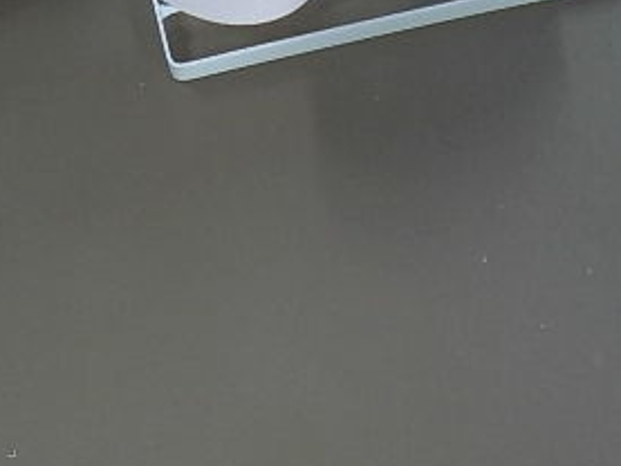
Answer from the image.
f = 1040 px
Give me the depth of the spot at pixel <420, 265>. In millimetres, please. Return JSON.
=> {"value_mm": 412}
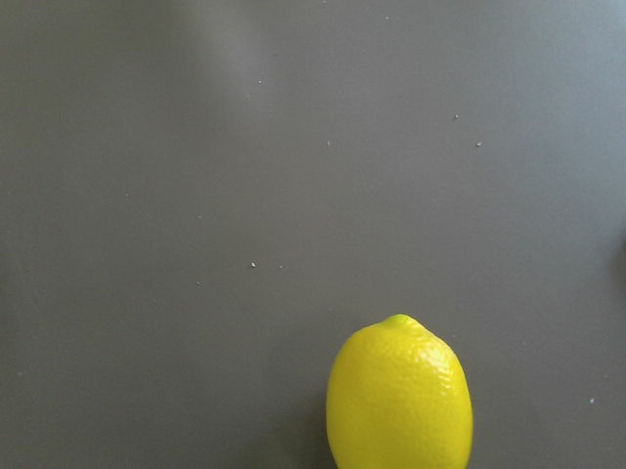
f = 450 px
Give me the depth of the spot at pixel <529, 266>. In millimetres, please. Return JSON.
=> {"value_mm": 275}
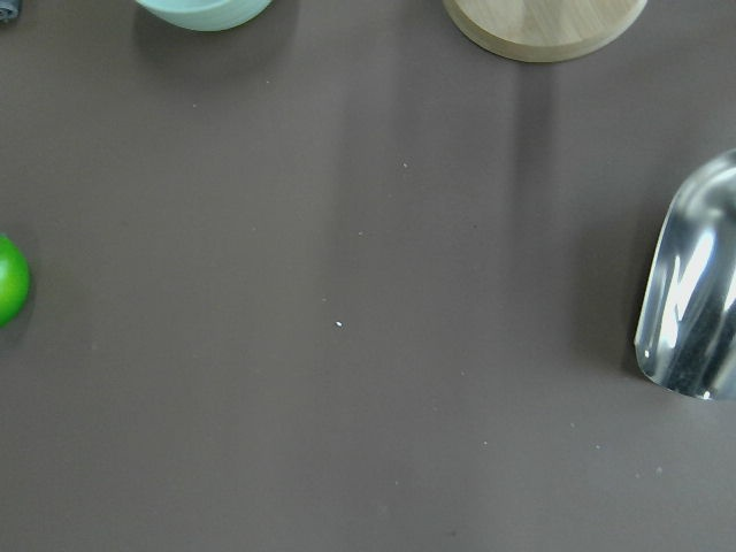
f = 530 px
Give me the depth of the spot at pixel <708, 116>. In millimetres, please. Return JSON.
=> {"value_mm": 349}
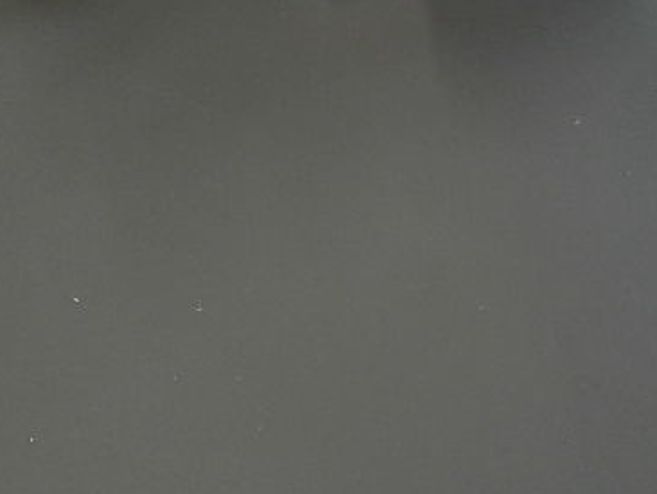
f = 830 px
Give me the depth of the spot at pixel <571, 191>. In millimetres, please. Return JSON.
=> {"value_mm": 383}
